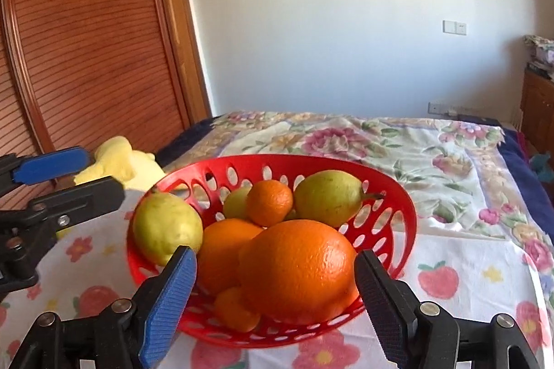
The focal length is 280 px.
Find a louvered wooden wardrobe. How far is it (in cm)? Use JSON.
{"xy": [86, 38], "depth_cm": 71.4}
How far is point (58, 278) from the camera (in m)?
0.296
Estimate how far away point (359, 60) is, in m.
1.782
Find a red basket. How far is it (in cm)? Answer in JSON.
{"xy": [205, 182], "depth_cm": 31.5}
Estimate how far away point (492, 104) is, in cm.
153.1
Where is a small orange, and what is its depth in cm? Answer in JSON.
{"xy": [268, 199], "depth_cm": 25.2}
